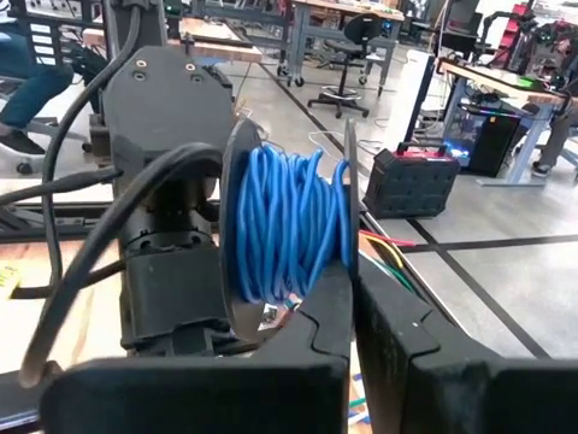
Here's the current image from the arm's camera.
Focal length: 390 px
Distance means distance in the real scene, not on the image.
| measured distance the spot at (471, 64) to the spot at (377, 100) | 51.7 inches |
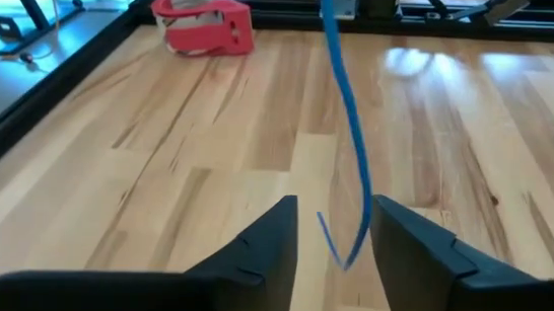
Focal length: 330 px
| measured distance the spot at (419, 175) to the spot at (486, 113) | 5.0 inches |
